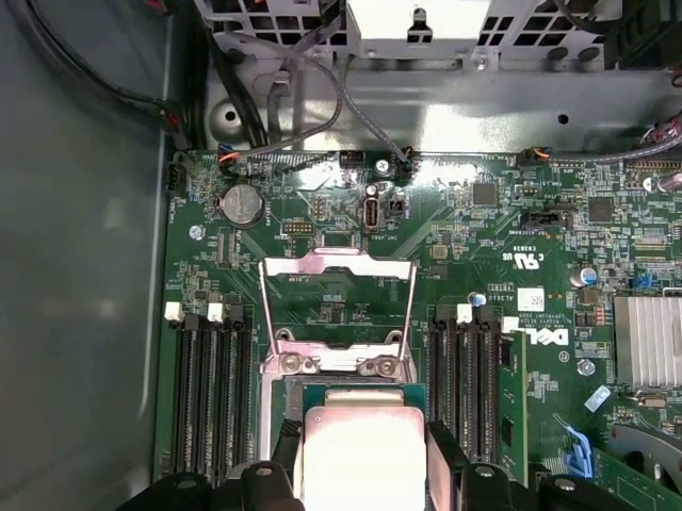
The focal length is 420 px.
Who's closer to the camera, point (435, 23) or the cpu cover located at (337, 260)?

point (435, 23)

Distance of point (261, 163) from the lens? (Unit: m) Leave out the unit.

0.221

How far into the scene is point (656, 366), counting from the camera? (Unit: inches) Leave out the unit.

7.6

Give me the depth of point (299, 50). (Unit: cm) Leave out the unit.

22.9

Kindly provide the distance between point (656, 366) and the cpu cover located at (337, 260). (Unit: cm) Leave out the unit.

15.9

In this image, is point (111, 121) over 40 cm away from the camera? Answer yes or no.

No.

